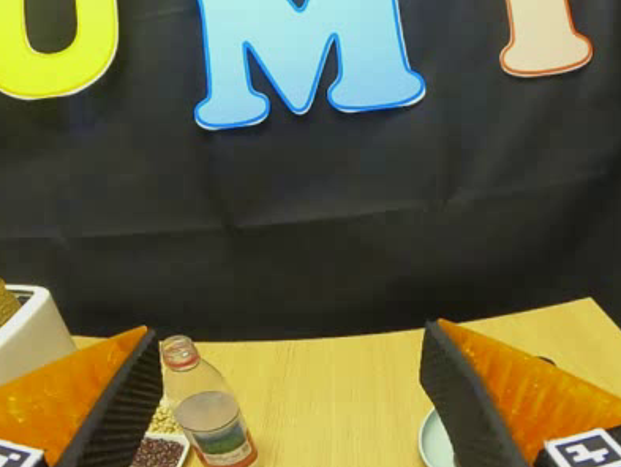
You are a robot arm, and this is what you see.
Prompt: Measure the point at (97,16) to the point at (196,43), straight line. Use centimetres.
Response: 17.9 cm

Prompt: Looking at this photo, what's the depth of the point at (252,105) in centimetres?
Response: 73.9 cm

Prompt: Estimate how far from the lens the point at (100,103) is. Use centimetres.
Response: 74.6 cm

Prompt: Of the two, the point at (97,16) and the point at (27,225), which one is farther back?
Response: the point at (27,225)

